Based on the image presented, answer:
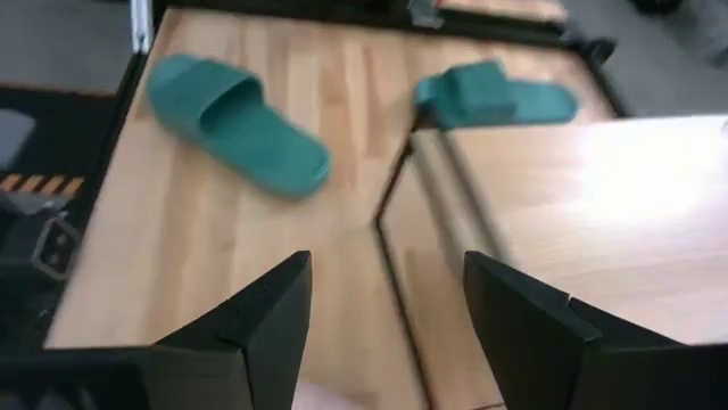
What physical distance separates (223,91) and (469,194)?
0.296 metres

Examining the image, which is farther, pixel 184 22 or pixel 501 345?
pixel 184 22

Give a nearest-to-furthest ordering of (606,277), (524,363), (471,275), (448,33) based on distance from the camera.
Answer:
(524,363) < (471,275) < (606,277) < (448,33)

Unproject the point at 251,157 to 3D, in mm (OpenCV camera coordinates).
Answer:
(-123, -50, 416)

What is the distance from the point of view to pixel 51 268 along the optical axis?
30.8 centimetres

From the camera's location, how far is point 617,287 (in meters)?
0.250

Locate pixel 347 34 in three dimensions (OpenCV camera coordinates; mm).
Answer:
(-23, -281, 620)

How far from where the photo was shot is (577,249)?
260 millimetres

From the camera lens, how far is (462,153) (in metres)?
0.291

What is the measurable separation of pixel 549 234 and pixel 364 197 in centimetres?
22.3

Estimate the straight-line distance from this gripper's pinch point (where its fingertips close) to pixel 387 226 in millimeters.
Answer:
317

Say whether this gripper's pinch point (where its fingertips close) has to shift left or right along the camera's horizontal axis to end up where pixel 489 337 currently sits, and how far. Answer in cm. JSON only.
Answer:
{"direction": "right", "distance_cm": 2.1}

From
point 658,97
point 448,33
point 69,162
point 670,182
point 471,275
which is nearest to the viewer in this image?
point 471,275

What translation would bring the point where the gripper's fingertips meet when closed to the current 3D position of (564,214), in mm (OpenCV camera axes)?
(142, -9, 168)

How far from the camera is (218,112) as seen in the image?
17.41 inches

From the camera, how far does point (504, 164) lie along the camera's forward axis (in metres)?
0.293

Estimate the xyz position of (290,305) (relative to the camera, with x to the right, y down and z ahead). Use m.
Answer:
(-0.016, 0.023, 0.082)

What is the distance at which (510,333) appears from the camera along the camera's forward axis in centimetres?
8.1

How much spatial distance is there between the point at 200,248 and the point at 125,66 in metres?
0.306

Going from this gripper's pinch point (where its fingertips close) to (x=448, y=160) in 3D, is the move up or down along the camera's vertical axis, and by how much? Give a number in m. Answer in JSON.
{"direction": "up", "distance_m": 0.051}

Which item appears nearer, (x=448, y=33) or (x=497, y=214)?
(x=497, y=214)

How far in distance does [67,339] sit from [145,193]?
0.507 ft

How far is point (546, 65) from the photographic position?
2.192 feet

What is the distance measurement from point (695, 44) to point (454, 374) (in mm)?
3676

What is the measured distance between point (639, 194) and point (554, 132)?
85 mm

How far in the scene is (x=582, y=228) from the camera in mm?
274

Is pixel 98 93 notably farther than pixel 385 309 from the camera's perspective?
Yes
